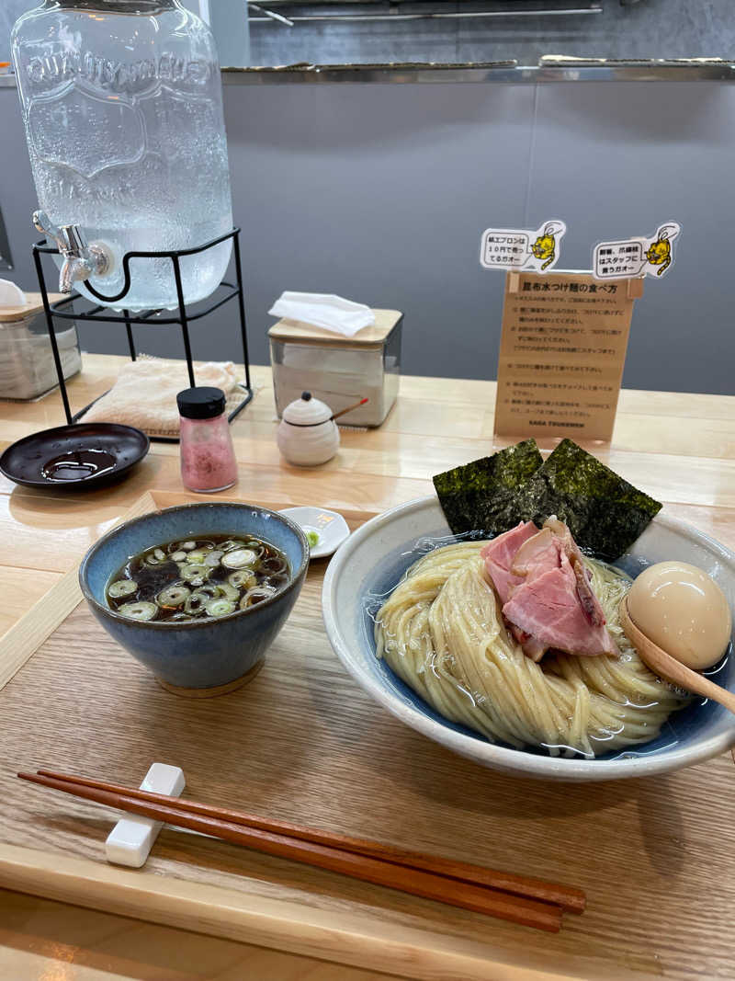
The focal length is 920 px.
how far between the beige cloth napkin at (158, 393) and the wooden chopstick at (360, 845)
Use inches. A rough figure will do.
I'd say 21 in.
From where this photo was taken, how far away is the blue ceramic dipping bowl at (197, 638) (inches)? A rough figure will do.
Maybe 17 in.
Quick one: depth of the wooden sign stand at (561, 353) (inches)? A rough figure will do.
It's roughly 29 in from the lens.
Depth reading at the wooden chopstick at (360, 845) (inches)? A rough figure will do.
I'd estimate 16 in.
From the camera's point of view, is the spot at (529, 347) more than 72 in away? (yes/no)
No.
